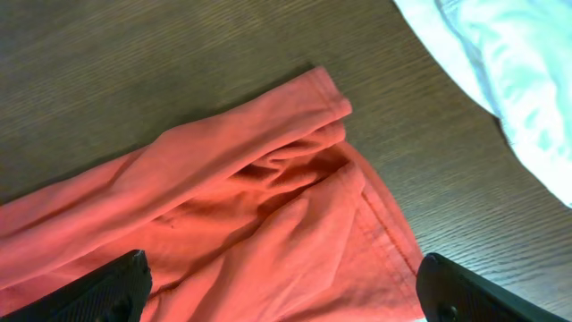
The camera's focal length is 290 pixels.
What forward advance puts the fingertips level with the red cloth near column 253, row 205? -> 4.8 in
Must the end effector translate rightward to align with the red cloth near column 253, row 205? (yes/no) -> no
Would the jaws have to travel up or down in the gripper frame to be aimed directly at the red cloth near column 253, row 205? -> down
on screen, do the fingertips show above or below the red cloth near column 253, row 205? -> below
